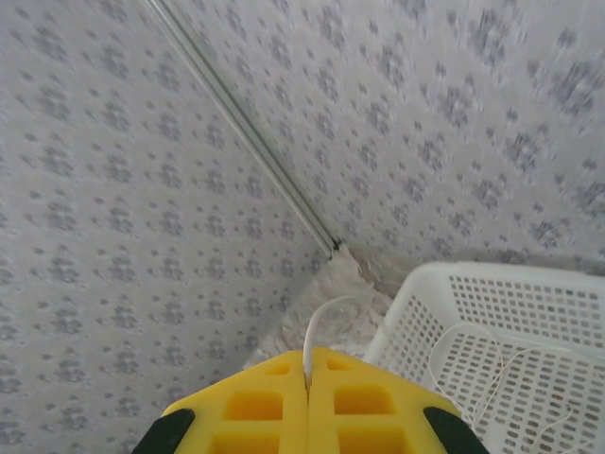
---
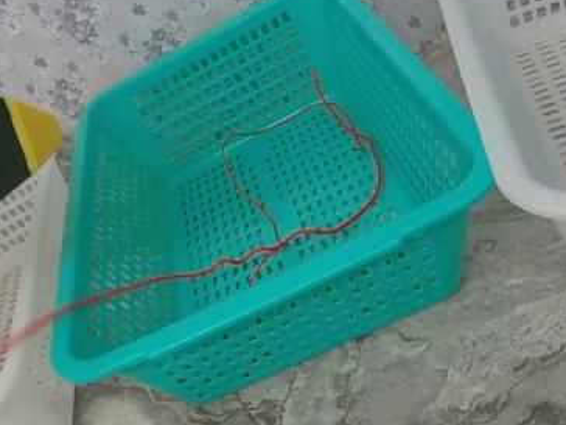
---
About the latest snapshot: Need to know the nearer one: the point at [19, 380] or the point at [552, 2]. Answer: Between the point at [19, 380] and the point at [552, 2], the one closer to the camera is the point at [19, 380].
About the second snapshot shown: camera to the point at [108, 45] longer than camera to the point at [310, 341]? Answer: yes
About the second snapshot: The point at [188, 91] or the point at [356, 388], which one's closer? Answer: Depth-wise, of the point at [356, 388] and the point at [188, 91], the nearer is the point at [356, 388].
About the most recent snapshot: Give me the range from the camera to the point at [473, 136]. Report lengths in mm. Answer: The z-distance from the camera to the point at [473, 136] is 315mm.
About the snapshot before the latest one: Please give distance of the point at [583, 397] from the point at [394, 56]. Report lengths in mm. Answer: Going straight from the point at [583, 397] to the point at [394, 56] covers 427mm.
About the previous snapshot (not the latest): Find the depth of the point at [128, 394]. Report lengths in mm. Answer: The depth of the point at [128, 394] is 674mm.
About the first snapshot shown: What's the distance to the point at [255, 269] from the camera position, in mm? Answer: The point at [255, 269] appears at a camera distance of 802mm.
